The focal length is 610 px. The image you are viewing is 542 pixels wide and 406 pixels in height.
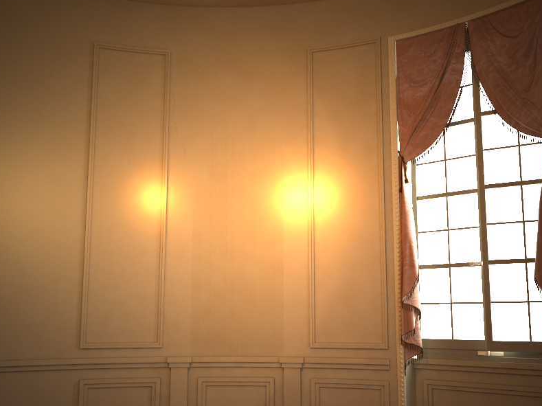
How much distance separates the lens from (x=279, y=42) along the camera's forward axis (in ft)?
19.6

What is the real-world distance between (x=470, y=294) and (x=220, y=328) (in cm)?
221

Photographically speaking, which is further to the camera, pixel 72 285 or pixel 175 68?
pixel 175 68

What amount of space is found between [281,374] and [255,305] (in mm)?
654

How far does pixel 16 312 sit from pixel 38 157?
1.36 meters

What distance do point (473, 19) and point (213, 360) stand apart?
371 cm

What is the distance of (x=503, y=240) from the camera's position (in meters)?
4.84

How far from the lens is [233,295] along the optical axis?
18.3 feet

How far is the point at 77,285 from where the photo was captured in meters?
5.37

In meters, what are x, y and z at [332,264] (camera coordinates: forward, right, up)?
(5.45, 0.56, -0.55)

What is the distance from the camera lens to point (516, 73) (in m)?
4.85

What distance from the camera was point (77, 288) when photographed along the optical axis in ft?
17.6

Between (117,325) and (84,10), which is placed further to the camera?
(84,10)

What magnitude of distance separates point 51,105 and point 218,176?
162 cm

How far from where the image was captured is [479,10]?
203 inches

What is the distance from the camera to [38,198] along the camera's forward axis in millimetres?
5361

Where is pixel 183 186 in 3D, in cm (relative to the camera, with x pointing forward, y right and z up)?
(574, -82, 15)

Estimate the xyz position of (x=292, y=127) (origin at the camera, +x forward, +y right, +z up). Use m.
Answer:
(5.78, 0.21, 0.71)

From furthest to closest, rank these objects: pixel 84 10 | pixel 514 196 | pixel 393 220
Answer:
pixel 84 10 > pixel 393 220 > pixel 514 196

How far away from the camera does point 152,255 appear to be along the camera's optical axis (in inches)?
220

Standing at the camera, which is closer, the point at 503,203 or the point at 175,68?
the point at 503,203

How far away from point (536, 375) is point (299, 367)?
6.32ft

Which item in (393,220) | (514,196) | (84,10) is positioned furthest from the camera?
(84,10)
